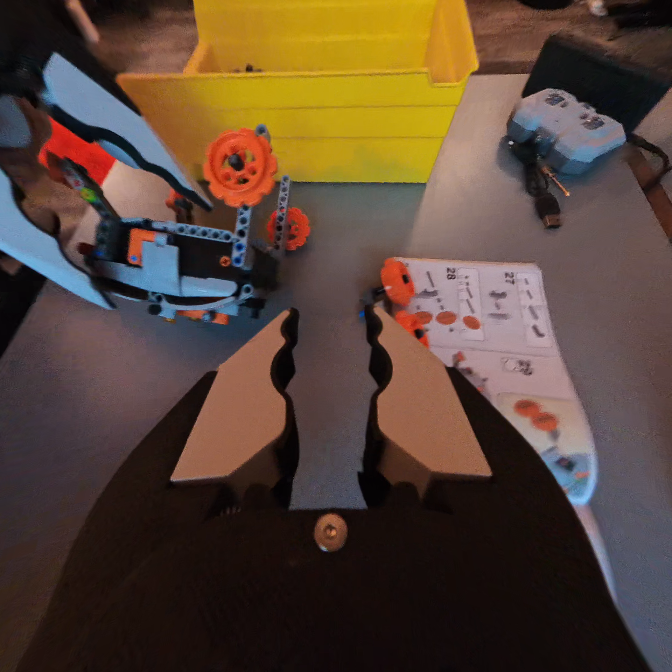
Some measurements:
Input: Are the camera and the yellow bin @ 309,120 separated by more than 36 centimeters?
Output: no
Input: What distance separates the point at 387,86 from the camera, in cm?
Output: From the lens, the point at 387,86 is about 21.8 centimeters away.
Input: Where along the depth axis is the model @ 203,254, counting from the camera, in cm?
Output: From the viewpoint of this photo, the model @ 203,254 is 18.8 centimeters away.
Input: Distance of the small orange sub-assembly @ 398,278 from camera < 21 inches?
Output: yes
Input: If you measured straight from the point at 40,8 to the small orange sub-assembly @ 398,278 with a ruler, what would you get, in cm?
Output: A straight line from the point at 40,8 to the small orange sub-assembly @ 398,278 would be 24.6 centimeters long.
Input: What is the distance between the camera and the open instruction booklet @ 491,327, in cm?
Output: In camera coordinates, the open instruction booklet @ 491,327 has a depth of 22.9 centimeters.
